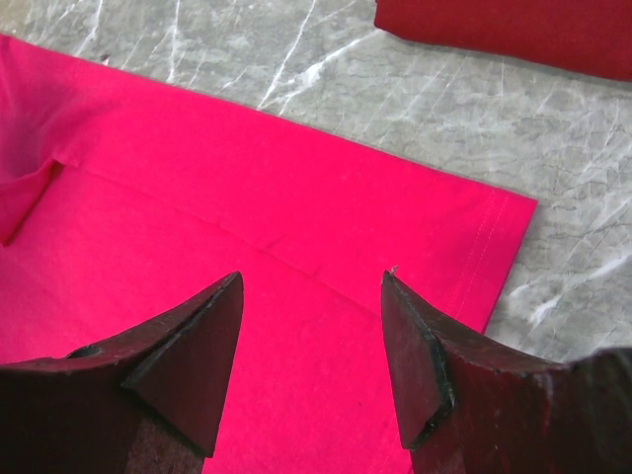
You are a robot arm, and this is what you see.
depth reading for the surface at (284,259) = 277 mm.
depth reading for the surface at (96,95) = 374 mm.
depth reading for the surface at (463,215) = 228 mm.
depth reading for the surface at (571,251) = 209 mm.
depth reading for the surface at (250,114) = 298 mm.
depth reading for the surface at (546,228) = 215 mm.
